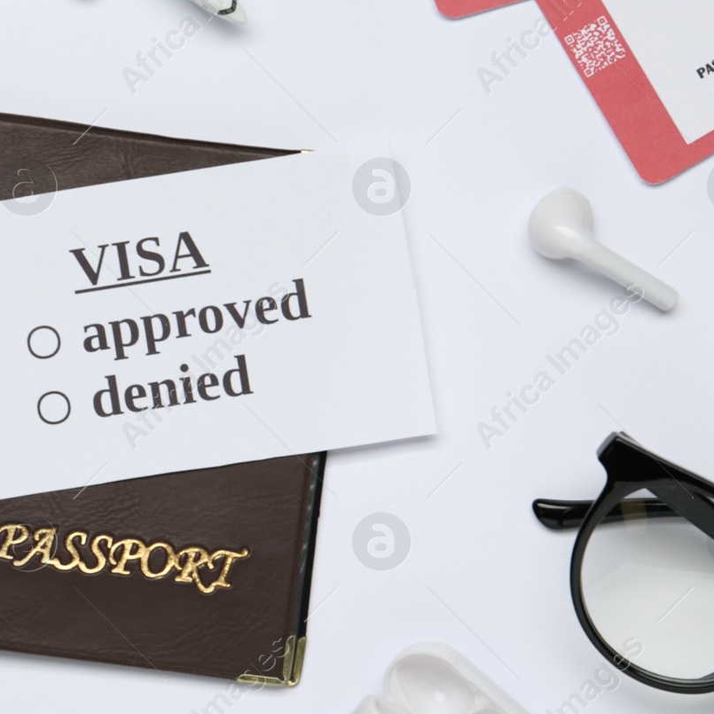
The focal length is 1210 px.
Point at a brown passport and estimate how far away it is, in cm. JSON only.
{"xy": [145, 529], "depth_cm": 30.2}
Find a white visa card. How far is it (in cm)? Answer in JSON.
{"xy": [168, 325], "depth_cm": 30.4}
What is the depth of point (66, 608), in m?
0.301
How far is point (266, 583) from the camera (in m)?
0.300
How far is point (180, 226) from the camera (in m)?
0.303
